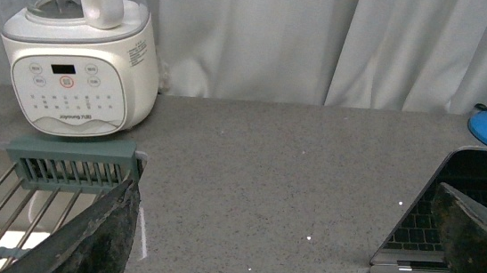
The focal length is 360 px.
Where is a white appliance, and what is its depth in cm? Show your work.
Position in the image: (78, 42)
Edge pixels: (2, 27), (146, 7)
Span in pixels = sqrt((146 - 2)^2 + (27 - 7)^2) = 145 px
Real span: about 20.4 cm
Distance from the camera = focal length * real span / span in pixels = 360 * 20.4 / 145 = 50.6 cm
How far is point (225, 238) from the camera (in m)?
0.427
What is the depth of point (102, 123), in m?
0.533
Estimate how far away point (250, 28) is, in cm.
62.5
